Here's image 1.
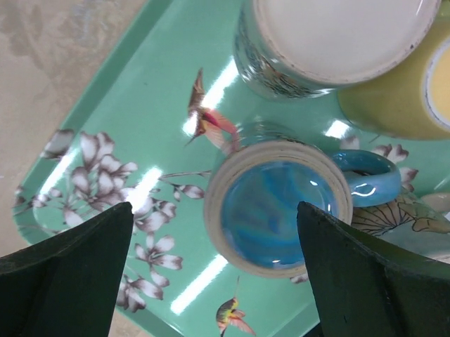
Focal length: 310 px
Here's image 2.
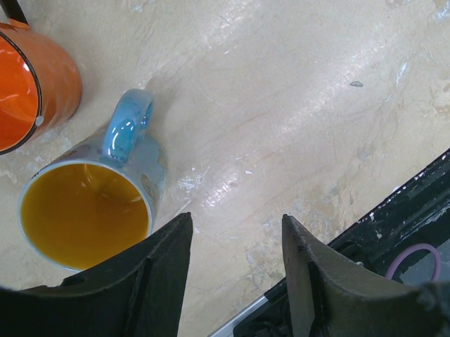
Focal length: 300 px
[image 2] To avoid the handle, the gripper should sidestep right.
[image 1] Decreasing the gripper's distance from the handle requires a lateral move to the right.
